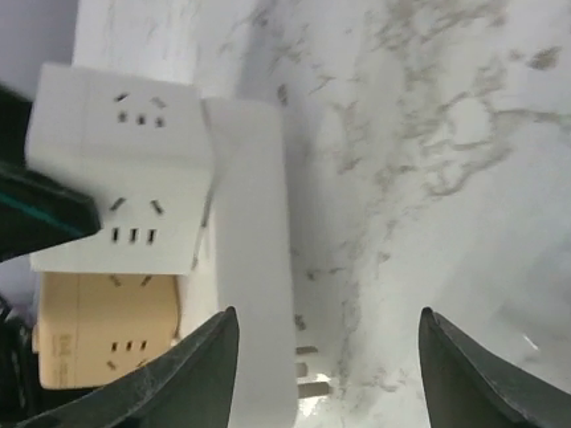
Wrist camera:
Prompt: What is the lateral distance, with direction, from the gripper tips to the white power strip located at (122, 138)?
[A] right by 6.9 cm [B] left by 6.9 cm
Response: B

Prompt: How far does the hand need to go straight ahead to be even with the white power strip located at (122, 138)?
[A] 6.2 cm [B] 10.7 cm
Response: A

